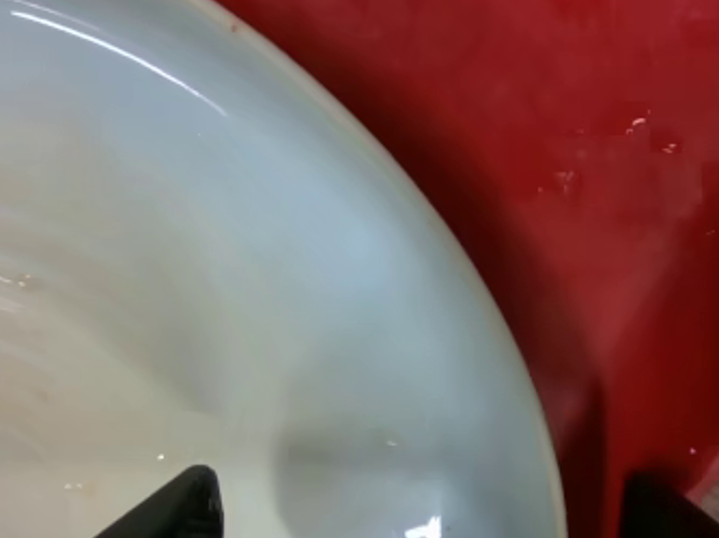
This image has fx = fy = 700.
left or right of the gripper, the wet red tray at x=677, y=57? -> right
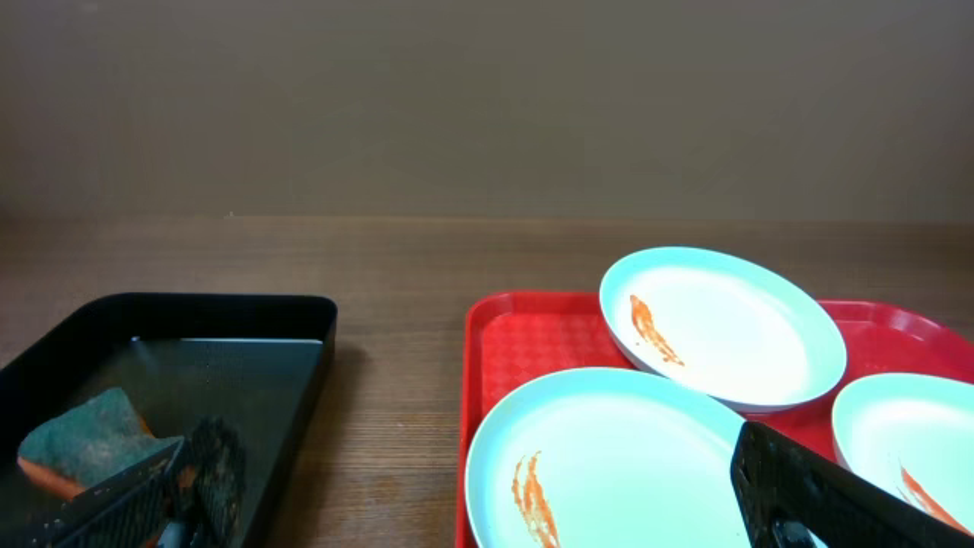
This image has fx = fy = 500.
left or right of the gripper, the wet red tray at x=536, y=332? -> right
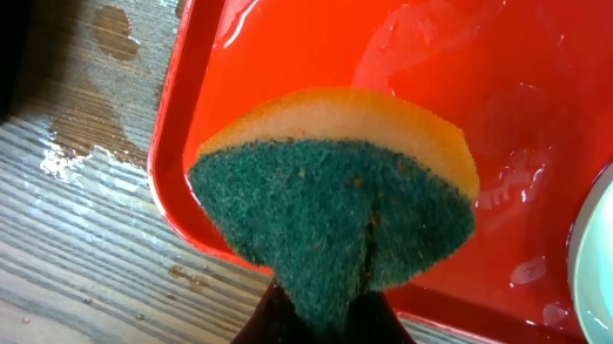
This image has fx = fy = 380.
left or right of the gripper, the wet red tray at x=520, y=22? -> right
